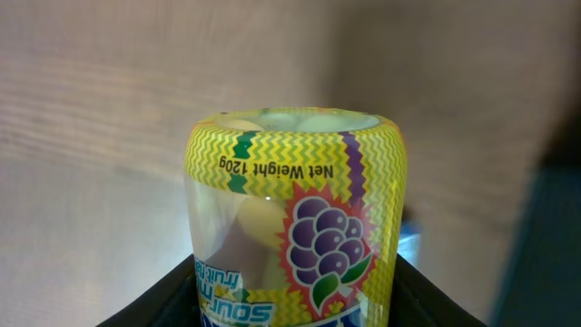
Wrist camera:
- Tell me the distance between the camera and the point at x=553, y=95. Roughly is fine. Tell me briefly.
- Looks like 206 millimeters.
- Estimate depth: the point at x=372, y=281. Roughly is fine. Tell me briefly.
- Around 66 millimeters.
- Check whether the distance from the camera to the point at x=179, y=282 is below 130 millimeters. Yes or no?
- Yes.
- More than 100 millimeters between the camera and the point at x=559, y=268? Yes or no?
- Yes.
